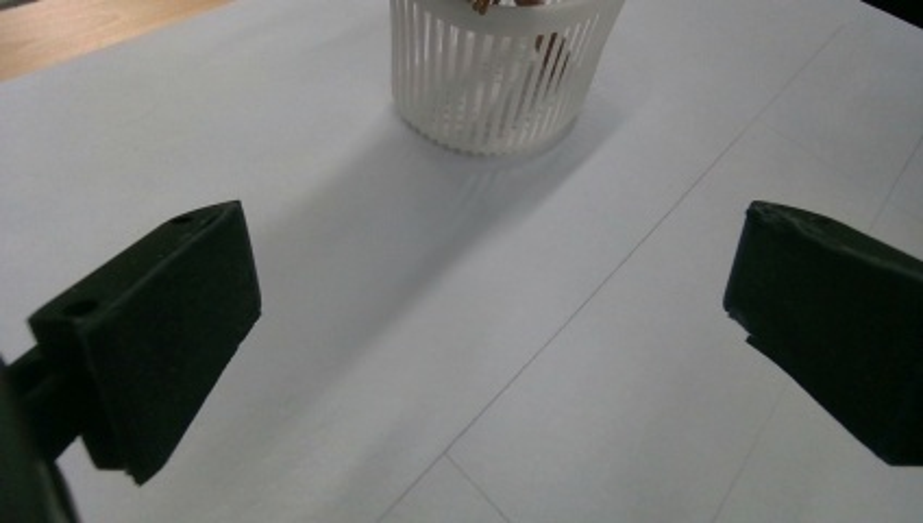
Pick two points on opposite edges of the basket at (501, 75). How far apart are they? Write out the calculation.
Actual span ≈ 10.7 cm
Opposite edges: (392, 78), (591, 78)
Apparent span = 591 - 392 = 199 px
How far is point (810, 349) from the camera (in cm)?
7.5
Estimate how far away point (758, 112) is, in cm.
32.7
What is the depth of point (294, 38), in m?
0.30
